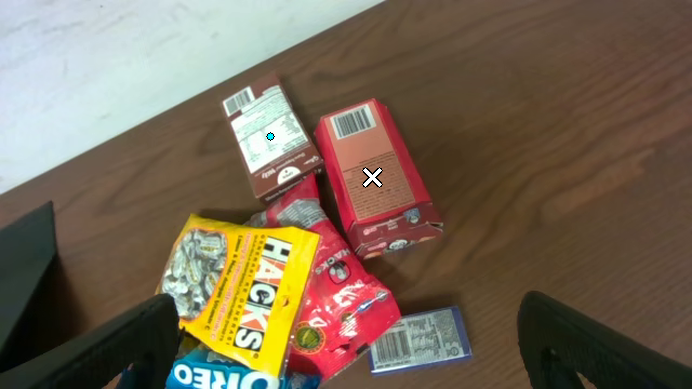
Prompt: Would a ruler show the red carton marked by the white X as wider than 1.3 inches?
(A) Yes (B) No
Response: (A)

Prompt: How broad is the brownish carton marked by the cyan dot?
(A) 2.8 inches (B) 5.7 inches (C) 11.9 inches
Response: (A)

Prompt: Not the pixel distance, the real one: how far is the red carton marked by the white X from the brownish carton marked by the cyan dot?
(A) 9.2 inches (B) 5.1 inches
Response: (B)

